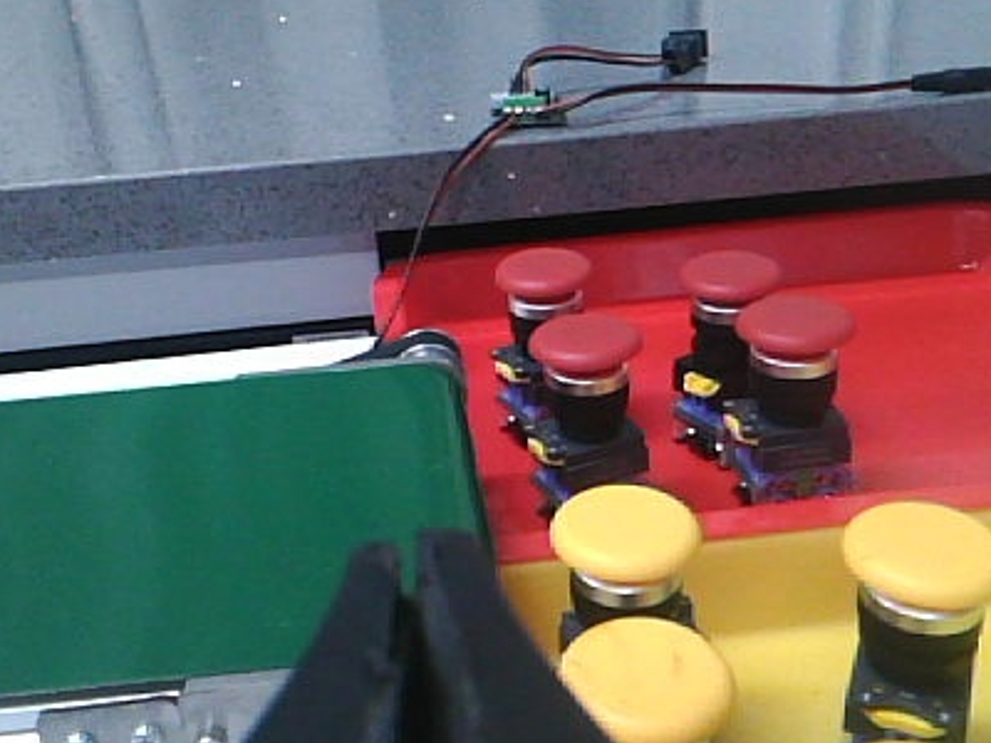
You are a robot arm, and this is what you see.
I'm wondering whether the red button seen at x=576, y=343 is less wide than 0.053m.
Options: Yes | No
-> Yes
Along the viewing direction, how far away is the red button seen at x=576, y=343?
Options: 0.411m | 0.230m
-> 0.411m
